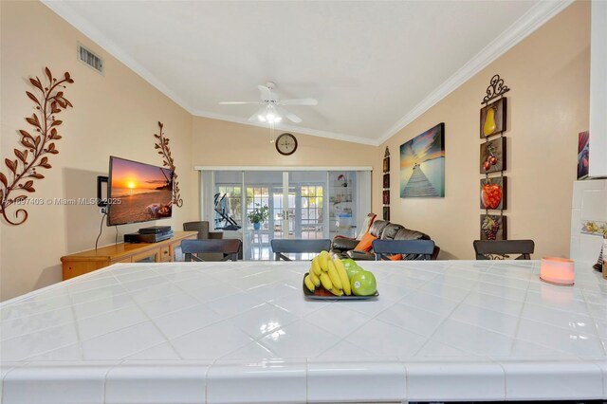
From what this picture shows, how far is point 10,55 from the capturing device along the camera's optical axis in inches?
68.5

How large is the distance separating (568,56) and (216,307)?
231 centimetres

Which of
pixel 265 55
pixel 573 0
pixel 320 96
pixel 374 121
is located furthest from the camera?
pixel 374 121

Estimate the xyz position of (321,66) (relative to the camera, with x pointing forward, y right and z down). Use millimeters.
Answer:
(2637, 197, -1440)

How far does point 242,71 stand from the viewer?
296cm

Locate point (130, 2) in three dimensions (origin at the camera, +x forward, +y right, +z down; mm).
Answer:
(2006, -1403, -1618)

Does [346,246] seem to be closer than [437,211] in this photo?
No

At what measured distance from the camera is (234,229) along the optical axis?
16.2 ft

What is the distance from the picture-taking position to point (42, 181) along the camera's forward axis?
195 centimetres

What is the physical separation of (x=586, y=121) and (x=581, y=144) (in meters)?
0.12

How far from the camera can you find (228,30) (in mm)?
2242

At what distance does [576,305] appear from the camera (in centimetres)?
77

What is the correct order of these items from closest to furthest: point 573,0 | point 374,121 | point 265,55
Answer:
point 573,0 → point 265,55 → point 374,121

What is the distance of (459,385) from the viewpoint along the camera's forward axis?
0.50 metres

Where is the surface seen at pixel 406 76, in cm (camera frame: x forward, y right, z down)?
(260, 108, -132)

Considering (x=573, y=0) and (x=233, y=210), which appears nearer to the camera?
(x=573, y=0)

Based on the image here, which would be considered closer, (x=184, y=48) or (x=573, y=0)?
(x=573, y=0)

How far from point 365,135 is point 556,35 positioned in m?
3.22

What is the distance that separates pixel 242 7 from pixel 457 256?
9.70 ft

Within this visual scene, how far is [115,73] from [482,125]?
372 cm

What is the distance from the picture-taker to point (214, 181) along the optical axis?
491 centimetres

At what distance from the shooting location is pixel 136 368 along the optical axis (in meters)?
0.49

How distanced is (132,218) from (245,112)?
268 cm
